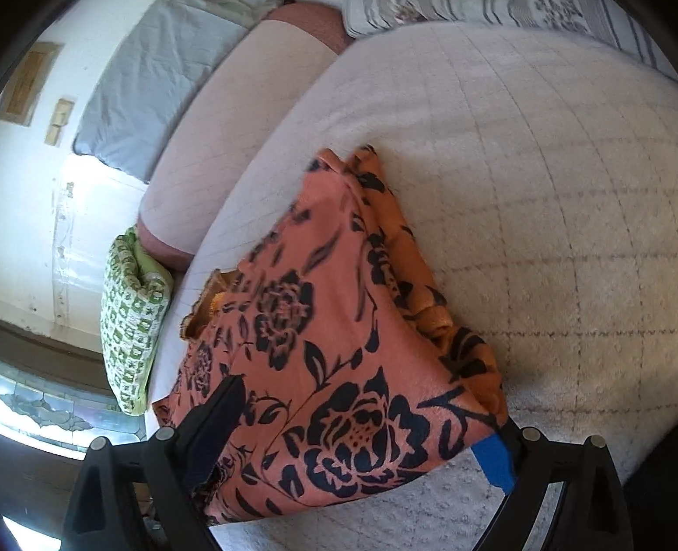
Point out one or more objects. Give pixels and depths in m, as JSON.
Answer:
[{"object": "quilted bed", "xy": [536, 176], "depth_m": 0.117}]

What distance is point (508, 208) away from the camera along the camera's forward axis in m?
0.127

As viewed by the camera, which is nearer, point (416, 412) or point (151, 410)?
point (416, 412)

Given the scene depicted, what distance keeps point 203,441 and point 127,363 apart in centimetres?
80.7

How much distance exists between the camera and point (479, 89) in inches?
6.43

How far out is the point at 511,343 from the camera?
0.105 m

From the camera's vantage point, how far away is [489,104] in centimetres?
15.4

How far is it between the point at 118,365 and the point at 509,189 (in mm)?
950

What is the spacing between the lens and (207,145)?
1.740 feet

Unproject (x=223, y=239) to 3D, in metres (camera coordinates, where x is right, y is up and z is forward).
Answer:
(-0.213, 0.068, 0.461)

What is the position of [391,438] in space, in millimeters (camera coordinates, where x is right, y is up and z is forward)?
(20, -63, 90)

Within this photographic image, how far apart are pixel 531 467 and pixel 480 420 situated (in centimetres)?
2.6

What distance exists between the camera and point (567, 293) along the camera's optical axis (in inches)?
3.61

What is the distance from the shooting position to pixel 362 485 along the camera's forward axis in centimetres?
9.3

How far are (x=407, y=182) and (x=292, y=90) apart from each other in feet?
1.604

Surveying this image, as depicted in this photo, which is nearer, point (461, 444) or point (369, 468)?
point (461, 444)

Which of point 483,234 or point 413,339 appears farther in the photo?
point 483,234

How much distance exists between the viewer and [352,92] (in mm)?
312
